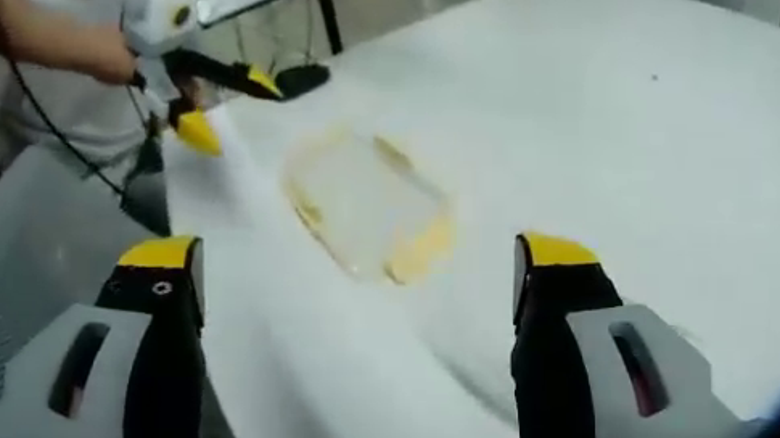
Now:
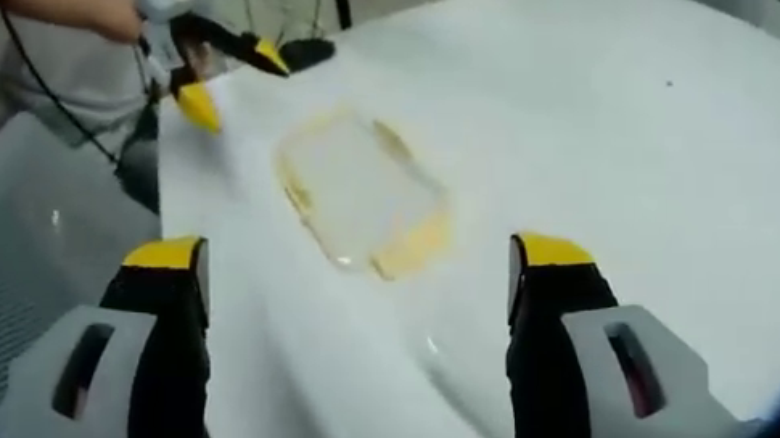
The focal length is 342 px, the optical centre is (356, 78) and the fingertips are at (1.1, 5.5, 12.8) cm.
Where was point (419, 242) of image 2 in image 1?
[424, 246]
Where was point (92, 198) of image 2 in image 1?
[101, 228]
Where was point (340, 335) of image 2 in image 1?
[357, 340]
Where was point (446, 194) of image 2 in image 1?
[447, 199]
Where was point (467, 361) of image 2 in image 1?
[480, 355]
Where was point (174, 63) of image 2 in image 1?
[171, 95]
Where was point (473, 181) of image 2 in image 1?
[472, 186]
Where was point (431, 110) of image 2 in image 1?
[428, 123]
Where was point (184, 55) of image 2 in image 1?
[180, 87]
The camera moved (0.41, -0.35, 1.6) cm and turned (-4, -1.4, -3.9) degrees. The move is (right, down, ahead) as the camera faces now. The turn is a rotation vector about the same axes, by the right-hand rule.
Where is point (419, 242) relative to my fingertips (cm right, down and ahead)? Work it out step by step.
Match in image 1: (424, 246)
Lens distortion: too large to triangulate
Depth ≈ 22.5 cm
Right of the camera ≈ 4.5 cm
Down from the camera ≈ 11.9 cm
From the fingertips = (right, down, depth) - fingertips = (4.5, 11.9, 22.5) - (1.1, 5.5, 12.8) = (3.4, 6.4, 9.7) cm
If I closed now, would that point be between the fingertips? no
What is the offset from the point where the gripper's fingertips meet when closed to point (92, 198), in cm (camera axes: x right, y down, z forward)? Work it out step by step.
Match in image 1: (101, 228)
Lens distortion: too large to triangulate
Depth ≈ 21.7 cm
Right of the camera ≈ -23.0 cm
Down from the camera ≈ 10.5 cm
From the fingertips = (right, down, depth) - fingertips = (-23.0, 10.5, 21.7) - (1.1, 5.5, 12.8) = (-24.1, 5.0, 8.9) cm
If I closed now, would that point be between the fingertips? no
